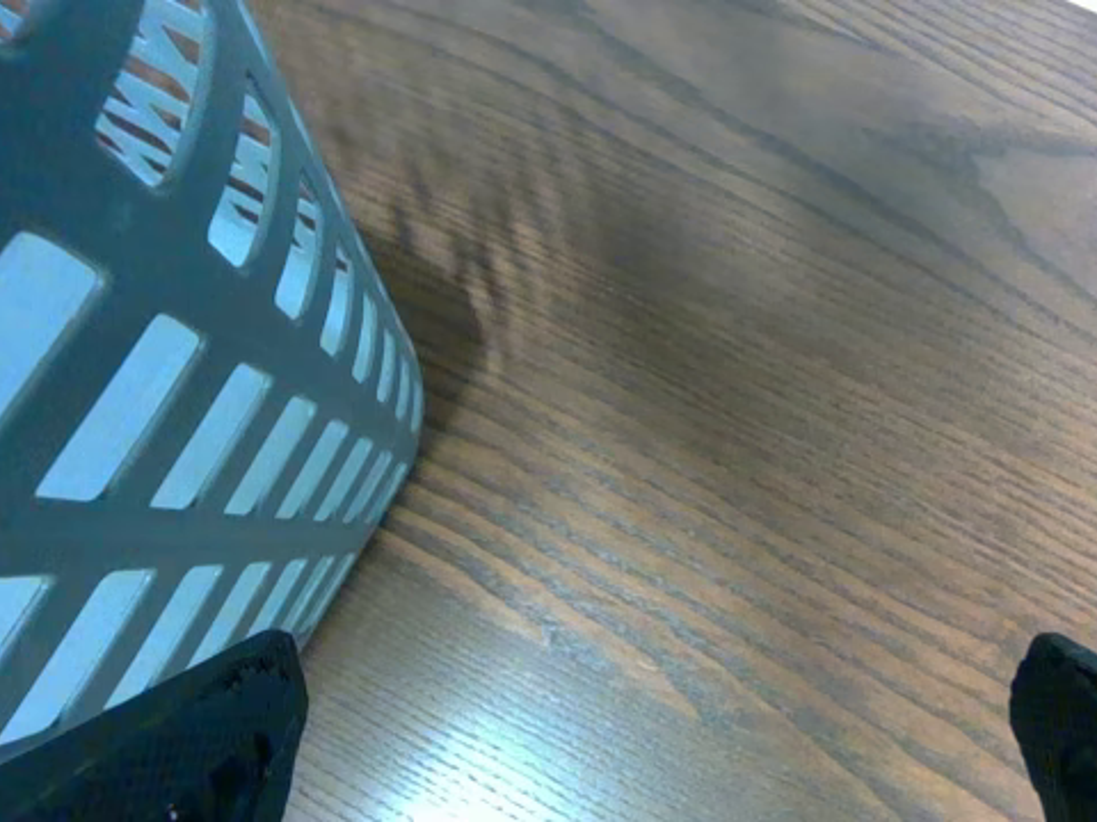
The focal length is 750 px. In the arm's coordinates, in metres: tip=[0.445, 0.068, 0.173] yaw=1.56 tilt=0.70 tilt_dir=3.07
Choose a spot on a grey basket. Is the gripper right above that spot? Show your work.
Grey basket: pixel (172, 384)
Going straight down, the gripper lands at: (624, 626)
Offset right in the picture ≈ -0.065 m
Offset up in the picture ≈ 0.036 m
Picture right, in the arm's axes = (cos(yaw), sin(yaw)) = (cos(1.56), sin(1.56)) = (0.011, 1.000)
Picture up, in the arm's axes = (-sin(yaw), cos(yaw)) = (-1.000, 0.011)
Move = offset right × picture right + offset up × picture up = -0.065 × (0.011, 1.000) + 0.036 × (-1.000, 0.011) = (-0.037, -0.065) m
Target = tip + move = (0.445, 0.068) + (-0.037, -0.065) = (0.408, 0.003) m
Length of the move = √((-0.037)² + (-0.065)²) = 0.075 m
Lined up (within 0.02 m)? 0.075 ≥ 0.02, so no
